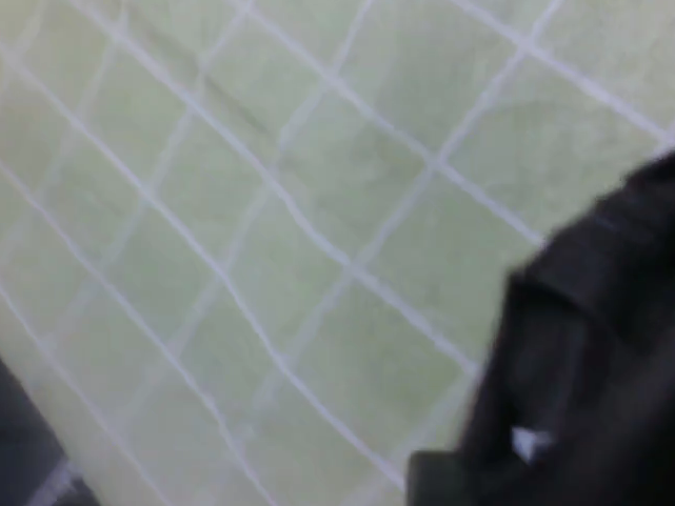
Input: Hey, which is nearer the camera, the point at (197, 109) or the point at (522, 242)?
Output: point at (522, 242)
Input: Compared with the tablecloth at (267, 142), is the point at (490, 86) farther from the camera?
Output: No
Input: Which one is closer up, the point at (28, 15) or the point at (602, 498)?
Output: point at (602, 498)
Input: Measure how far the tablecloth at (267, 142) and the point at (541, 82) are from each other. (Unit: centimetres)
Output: 9.3
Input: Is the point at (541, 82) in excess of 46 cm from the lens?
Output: No
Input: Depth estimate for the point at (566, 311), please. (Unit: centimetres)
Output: 21.0
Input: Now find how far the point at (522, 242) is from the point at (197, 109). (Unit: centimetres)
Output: 12.9
